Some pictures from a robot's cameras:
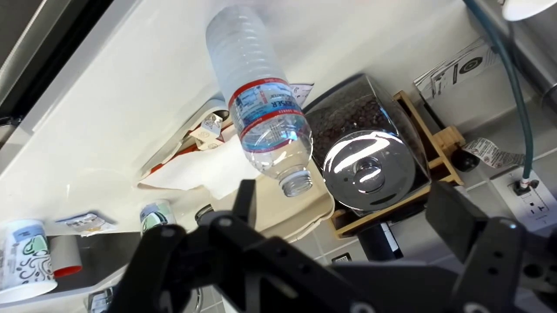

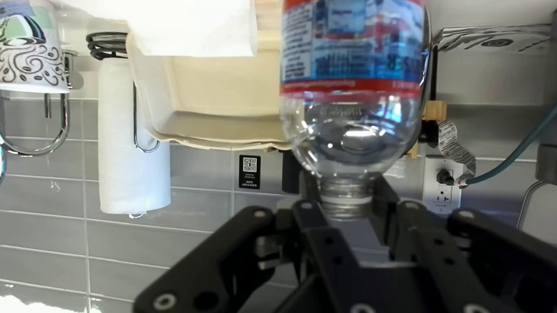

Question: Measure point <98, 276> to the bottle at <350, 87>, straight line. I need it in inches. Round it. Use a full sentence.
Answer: distance from point <98, 276> to the bottle at <350, 87> is roughly 36 inches

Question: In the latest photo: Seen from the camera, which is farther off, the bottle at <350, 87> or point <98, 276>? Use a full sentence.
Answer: Depth comparison of the bottle at <350, 87> and point <98, 276>: the farther is point <98, 276>.

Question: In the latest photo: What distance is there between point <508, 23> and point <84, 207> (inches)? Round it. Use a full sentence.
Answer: The distance from point <508, 23> to point <84, 207> is 37 inches.

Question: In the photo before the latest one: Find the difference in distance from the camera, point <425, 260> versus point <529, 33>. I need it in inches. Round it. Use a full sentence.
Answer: How much farther point <425, 260> is than point <529, 33> from the camera: 11 inches.

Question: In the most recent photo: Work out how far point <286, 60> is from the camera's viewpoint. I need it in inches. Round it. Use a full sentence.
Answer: Relative to the camera, point <286, 60> sits at a depth of 6 inches.

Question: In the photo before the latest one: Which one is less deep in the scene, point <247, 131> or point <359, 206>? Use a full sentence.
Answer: Between point <247, 131> and point <359, 206>, the one closer to the camera is point <247, 131>.

